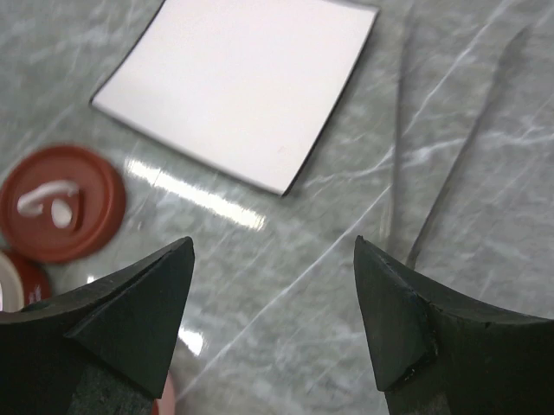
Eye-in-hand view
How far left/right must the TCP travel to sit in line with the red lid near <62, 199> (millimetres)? 200 millimetres to the left
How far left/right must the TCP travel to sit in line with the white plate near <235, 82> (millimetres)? 44 millimetres to the left
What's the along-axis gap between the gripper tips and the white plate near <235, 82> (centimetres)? 22.8 centimetres
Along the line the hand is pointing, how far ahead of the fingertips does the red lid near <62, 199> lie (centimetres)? 12.1 centimetres
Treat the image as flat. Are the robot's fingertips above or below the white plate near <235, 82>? below
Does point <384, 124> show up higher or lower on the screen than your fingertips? higher
